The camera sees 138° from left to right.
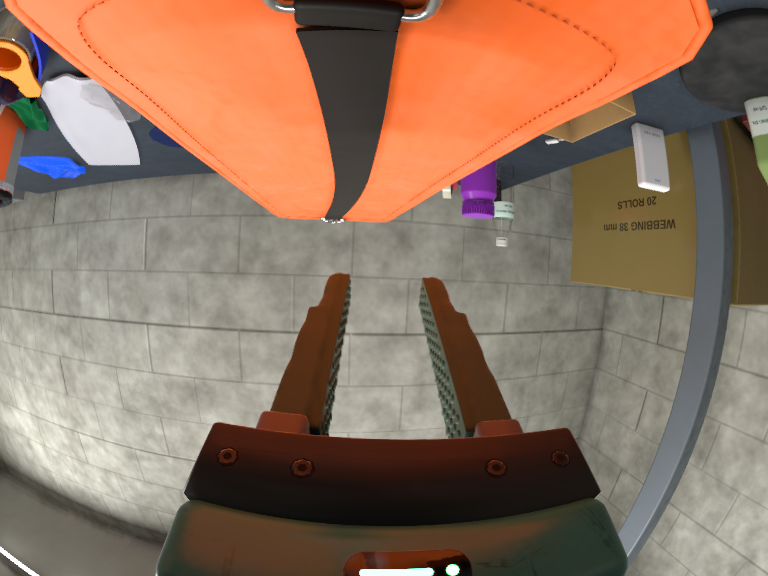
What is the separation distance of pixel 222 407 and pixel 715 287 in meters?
1.462

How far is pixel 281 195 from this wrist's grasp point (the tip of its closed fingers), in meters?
0.282

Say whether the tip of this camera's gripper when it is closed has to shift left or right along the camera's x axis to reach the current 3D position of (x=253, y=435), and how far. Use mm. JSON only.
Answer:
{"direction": "left", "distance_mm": 27}

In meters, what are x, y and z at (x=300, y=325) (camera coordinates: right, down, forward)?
(-0.290, 0.130, 1.077)

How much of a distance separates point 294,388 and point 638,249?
2.748 ft

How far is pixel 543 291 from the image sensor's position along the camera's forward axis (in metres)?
1.213

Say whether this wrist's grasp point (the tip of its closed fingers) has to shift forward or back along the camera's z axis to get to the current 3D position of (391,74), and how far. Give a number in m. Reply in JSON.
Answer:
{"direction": "back", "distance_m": 0.057}

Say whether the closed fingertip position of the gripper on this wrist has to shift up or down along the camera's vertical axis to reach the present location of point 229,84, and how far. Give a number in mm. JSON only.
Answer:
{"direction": "up", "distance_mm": 91}

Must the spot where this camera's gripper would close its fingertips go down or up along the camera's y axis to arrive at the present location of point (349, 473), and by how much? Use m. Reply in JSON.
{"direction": "down", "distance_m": 0.033}

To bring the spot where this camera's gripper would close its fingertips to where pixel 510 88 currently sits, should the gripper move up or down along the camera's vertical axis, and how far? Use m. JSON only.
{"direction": "up", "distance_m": 0.087}

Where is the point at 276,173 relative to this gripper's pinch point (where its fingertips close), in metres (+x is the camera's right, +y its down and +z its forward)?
(-0.101, -0.107, 0.104)

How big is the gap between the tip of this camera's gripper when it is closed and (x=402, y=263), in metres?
0.949

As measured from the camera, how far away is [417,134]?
17.9 cm

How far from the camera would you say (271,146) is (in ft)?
0.665

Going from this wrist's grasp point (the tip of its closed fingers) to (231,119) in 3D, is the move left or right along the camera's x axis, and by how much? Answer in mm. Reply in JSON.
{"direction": "left", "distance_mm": 86}

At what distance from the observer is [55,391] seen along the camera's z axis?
909 mm

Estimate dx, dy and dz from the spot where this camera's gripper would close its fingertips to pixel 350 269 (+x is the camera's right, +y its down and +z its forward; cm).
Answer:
(-11.5, -6.4, 91.8)

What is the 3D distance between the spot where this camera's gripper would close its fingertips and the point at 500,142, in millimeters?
116

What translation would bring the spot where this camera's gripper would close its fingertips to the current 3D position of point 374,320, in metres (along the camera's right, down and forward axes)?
(-0.034, 0.113, 0.947)

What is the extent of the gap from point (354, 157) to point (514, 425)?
205 millimetres
